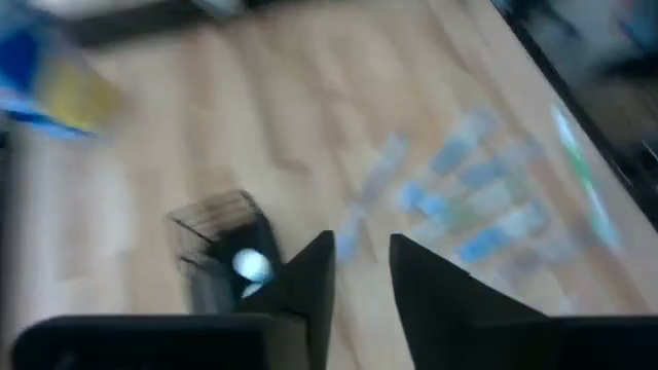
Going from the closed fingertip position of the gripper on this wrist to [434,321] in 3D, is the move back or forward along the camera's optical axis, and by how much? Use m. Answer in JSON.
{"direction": "back", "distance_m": 0.039}

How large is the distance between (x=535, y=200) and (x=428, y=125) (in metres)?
0.138

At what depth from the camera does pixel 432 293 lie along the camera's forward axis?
7.0 centimetres

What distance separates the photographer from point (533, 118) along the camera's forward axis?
0.382 metres

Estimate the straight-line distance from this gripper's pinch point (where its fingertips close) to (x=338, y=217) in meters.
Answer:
0.235

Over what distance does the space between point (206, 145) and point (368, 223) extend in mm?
202

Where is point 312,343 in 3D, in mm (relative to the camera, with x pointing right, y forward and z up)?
(-4, 64, -30)

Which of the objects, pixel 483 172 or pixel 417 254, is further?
pixel 483 172

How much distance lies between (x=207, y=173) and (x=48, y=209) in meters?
0.171

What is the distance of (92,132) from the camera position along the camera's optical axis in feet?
1.263

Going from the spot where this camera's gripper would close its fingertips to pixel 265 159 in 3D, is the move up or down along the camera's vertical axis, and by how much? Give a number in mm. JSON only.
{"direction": "up", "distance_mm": 50}

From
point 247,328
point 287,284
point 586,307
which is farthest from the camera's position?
point 586,307

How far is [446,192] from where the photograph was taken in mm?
352

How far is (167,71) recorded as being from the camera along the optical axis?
1.368 ft

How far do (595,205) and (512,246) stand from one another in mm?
103

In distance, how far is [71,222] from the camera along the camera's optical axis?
0.346 meters

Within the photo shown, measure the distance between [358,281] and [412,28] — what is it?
330 mm

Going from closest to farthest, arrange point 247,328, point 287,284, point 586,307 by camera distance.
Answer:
1. point 247,328
2. point 287,284
3. point 586,307

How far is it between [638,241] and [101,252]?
1.775 feet

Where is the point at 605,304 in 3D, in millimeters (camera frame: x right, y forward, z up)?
(257, 309, -110)

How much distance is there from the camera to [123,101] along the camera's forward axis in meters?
0.400

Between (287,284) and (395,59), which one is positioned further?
(395,59)

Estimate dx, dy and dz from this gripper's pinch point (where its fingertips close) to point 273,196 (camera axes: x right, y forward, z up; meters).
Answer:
(-0.071, 0.244, 0.010)

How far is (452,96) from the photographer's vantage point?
15.56 inches

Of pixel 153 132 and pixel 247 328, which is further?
pixel 153 132

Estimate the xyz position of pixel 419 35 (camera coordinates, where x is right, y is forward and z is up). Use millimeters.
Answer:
(114, 430, 198)

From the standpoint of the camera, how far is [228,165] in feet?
1.204
